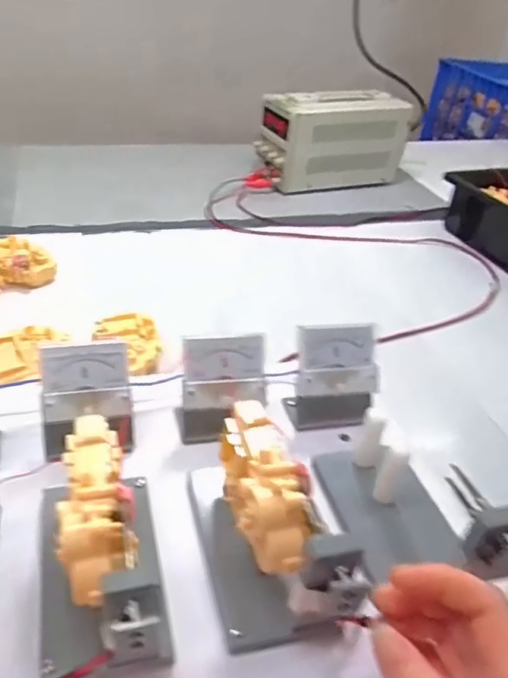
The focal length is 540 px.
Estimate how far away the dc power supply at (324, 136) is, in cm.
102.2
